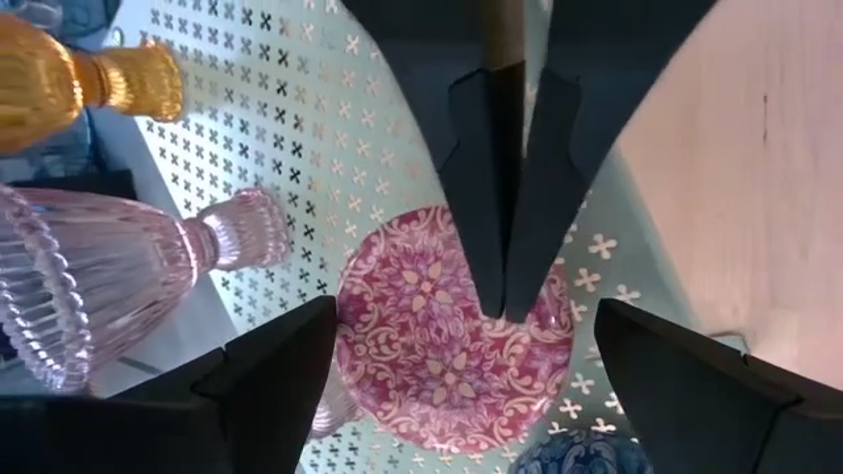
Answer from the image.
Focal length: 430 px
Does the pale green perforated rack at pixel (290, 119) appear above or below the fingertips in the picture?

The pale green perforated rack at pixel (290, 119) appears above the fingertips in the picture.

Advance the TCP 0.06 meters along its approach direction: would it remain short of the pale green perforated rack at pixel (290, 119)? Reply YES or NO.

YES

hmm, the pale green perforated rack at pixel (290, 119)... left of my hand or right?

For the pale green perforated rack at pixel (290, 119), it's left.

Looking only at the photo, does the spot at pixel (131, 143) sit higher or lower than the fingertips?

The spot at pixel (131, 143) is higher in the photo.

